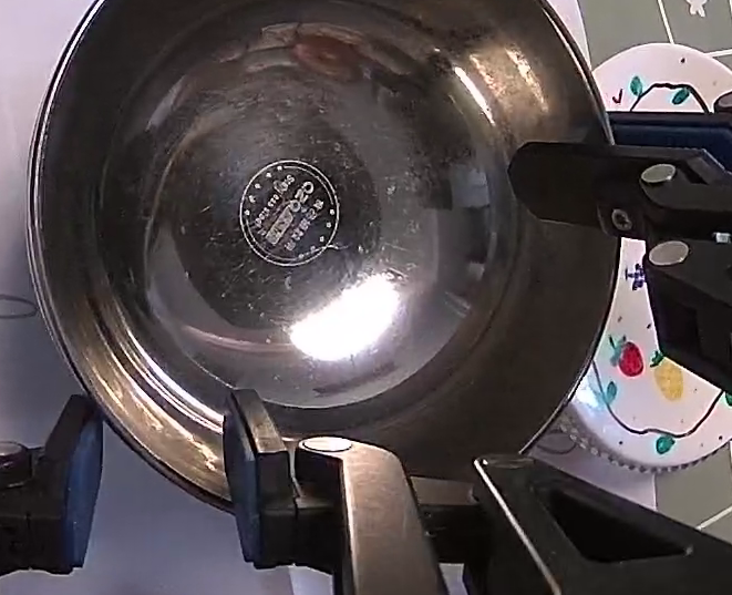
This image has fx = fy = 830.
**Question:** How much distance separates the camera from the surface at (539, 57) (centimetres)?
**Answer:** I'd estimate 17.6 cm.

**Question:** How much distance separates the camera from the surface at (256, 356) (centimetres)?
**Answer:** I'd estimate 17.5 cm.

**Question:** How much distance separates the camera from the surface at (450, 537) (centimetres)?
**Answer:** I'd estimate 9.8 cm.

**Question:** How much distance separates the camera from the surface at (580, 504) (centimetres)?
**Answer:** I'd estimate 9.3 cm.

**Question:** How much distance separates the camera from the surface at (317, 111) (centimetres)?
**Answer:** I'd estimate 17.5 cm.

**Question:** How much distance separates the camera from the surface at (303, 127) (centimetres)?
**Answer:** I'd estimate 17.4 cm.

